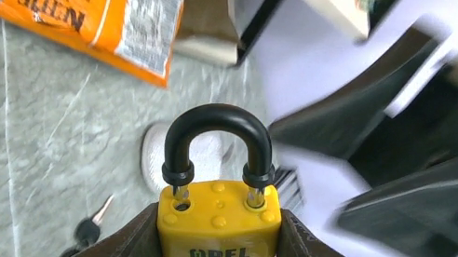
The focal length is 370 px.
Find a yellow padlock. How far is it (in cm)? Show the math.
Location: (218, 225)
Opposite edges: (160, 196), (276, 196)
Apparent size = 276 − 160 = 116 px
True size ≈ 4.2 cm
Depth = focal length × true size ÷ apparent size = 370 × 4.2 ÷ 116 = 13.4 cm
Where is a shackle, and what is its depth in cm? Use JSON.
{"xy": [209, 117], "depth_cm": 10.6}
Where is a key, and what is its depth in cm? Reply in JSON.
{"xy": [87, 232], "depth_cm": 38.4}
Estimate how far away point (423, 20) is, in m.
0.550
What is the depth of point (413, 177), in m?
0.158
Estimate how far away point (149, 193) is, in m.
0.463
